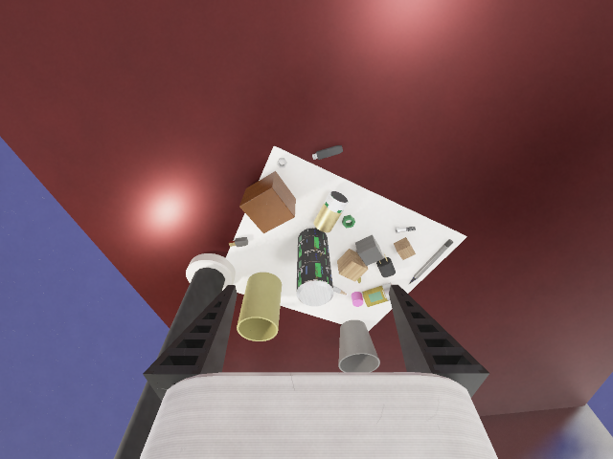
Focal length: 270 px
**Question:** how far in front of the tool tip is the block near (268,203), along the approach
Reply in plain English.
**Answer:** In the pointing direction, the distance still to close between the jaws and the block near (268,203) is 226 mm.

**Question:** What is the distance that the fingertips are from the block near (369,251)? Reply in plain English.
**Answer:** The gap from the gripper tips to the block near (369,251) is around 327 mm.

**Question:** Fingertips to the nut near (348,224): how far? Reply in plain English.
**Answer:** Measured from the fingertips, the nut near (348,224) is 324 mm away.

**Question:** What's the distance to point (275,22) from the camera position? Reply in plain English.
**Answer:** From the lens, point (275,22) is about 314 mm away.

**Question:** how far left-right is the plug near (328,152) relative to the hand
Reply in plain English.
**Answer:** The left/right displacement of the plug near (328,152) relative to the tool tip is 27 mm to the right.

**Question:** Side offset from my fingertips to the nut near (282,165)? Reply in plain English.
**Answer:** Centering the tool tip on the nut near (282,165) calls for a sideways translation of 40 mm to the left.

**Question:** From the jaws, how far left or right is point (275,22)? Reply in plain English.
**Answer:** The left/right gap between the gripper fingers and point (275,22) measures 40 mm to the left.

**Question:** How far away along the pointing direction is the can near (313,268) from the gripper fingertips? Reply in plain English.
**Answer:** Looking down the gripper's axis, the fingertips are behind the can near (313,268) by 179 mm.

